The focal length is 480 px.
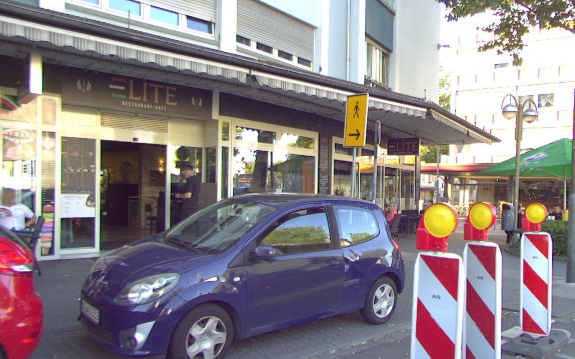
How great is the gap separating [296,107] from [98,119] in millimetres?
4917

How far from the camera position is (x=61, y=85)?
902 centimetres

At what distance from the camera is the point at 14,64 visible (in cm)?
854

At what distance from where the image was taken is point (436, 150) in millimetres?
55934

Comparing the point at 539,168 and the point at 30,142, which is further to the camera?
the point at 539,168

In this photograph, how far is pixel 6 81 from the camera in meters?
8.50

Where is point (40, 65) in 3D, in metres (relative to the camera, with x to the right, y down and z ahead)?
(-3.64, -1.62, 7.54)

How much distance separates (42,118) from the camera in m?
8.81

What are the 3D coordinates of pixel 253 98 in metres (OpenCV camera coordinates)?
(-0.79, -1.85, 11.64)

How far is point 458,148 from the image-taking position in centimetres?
3438

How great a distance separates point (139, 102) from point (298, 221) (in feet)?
15.9

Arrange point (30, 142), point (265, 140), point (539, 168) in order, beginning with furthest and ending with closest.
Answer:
point (539, 168) > point (265, 140) > point (30, 142)

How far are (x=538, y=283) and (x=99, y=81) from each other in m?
8.67

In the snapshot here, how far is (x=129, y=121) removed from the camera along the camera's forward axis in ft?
34.3

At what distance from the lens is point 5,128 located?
334 inches

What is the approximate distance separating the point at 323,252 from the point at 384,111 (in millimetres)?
9115

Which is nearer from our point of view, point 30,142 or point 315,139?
point 30,142

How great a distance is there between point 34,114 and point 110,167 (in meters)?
10.6

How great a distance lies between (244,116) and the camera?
37.4 feet

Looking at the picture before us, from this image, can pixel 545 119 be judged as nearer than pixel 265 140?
No

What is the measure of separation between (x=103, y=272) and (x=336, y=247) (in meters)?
2.26

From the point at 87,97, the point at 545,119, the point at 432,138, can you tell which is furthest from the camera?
the point at 545,119

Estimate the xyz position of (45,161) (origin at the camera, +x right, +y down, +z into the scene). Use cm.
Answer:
(-422, -29, 885)
